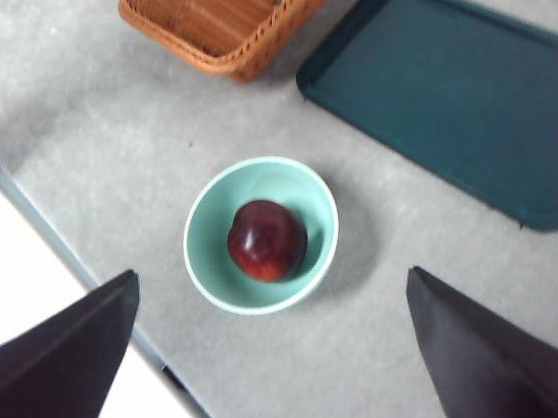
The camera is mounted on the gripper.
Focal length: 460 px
Distance, please: fingertips to the plum. Give it in centimeters. Leave out the unit.
21

I need the approach-axis distance from the fingertips to the bowl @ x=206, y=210. Give it in centimeters. Leave out the unit.
24

Are my fingertips within 20 cm of the dark green tray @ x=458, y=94?
No.

